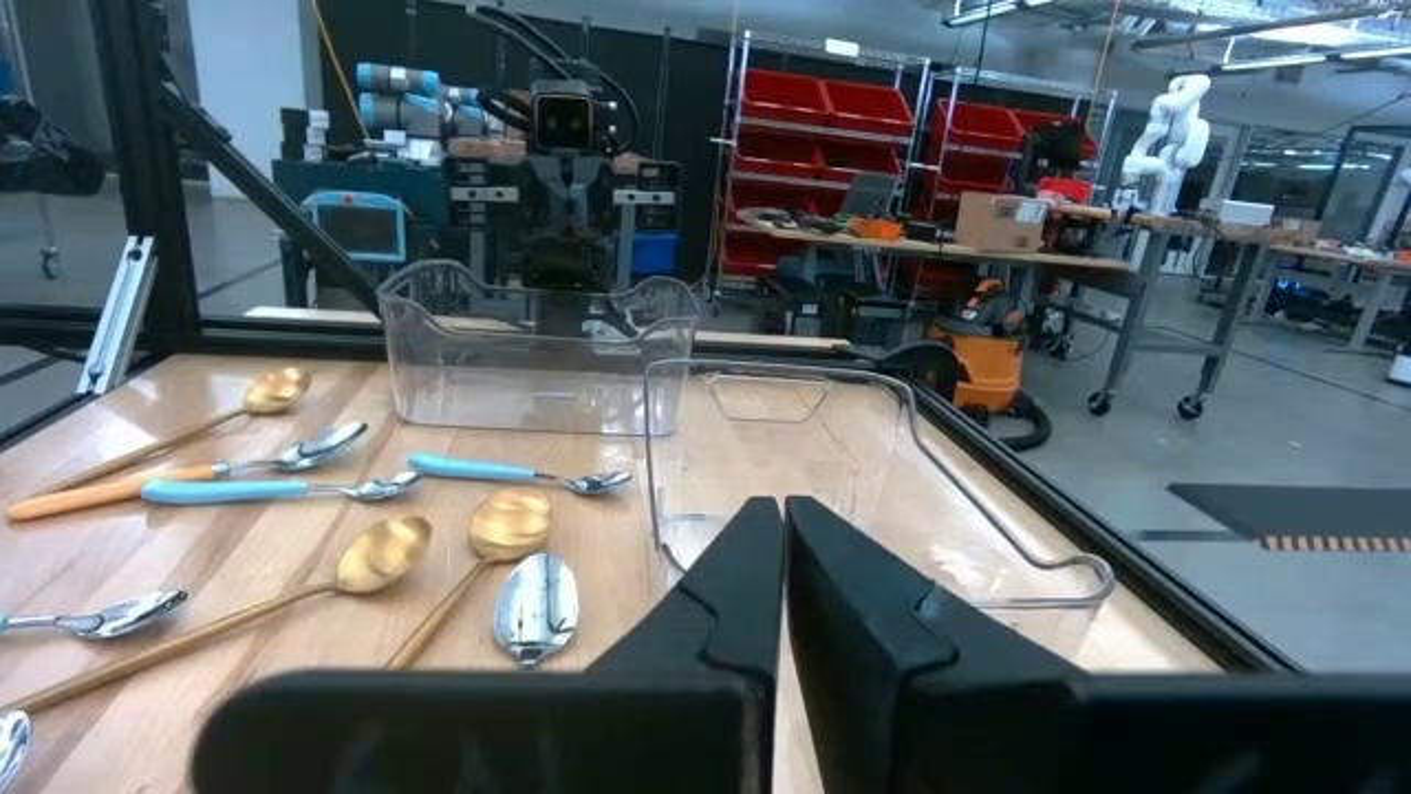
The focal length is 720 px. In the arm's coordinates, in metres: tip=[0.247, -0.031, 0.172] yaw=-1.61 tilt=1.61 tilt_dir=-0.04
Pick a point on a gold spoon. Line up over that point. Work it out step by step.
Gold spoon: at (384, 552)
Spot straight below the gripper: below the image
Gap right in the image ≈ -0.169 m
Gap up in the image ≈ 0.231 m
Image right, in the arm's axes = (cos(yaw), sin(yaw)) = (cos(-1.61), sin(-1.61)) = (-0.039, -0.999)
Image up, in the arm's axes = (-sin(yaw), cos(yaw)) = (0.999, -0.039)
Move = gap right × image right + gap up × image up = -0.169 × (-0.039, -0.999) + 0.231 × (0.999, -0.039) = (0.237, 0.160) m
Target = tip + move = (0.247, -0.031) + (0.237, 0.160) = (0.484, 0.129) m
Length of the move = √(0.237² + 0.160²) = 0.286 m
Lined up already (within 0.02 m)? 0.286 ≥ 0.02, so no
